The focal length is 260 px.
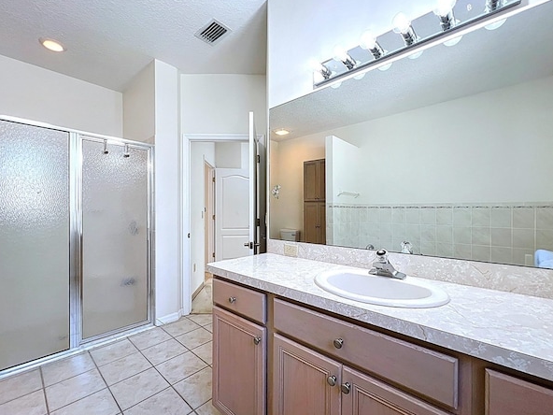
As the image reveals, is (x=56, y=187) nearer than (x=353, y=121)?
No

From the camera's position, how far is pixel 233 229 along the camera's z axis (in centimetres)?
458

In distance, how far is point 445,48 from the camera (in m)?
1.19

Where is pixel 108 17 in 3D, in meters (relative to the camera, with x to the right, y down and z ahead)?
(-1.30, -1.47, 1.98)

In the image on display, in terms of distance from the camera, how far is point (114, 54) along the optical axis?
2426mm

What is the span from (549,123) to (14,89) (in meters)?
3.97

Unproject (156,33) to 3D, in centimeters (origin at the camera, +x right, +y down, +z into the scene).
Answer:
(-102, -147, 217)

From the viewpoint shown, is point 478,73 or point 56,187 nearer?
point 478,73

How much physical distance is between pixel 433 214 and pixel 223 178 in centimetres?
378

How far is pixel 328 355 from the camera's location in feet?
2.99

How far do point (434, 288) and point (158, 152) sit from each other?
8.37 ft

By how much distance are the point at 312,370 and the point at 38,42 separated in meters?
3.31

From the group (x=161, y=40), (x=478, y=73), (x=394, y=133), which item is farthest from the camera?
(x=161, y=40)

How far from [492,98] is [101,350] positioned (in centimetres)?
305

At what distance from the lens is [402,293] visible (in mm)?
1127

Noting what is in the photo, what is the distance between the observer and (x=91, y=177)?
2198 millimetres

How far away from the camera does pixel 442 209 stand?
1.21 m

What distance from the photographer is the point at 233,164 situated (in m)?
4.56

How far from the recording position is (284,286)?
104 centimetres

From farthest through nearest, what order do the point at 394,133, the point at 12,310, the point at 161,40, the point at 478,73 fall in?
the point at 161,40 → the point at 12,310 → the point at 394,133 → the point at 478,73

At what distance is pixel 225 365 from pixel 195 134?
2.32 meters

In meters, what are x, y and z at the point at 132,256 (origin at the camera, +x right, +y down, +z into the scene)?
(-1.41, 0.48, 2.44)
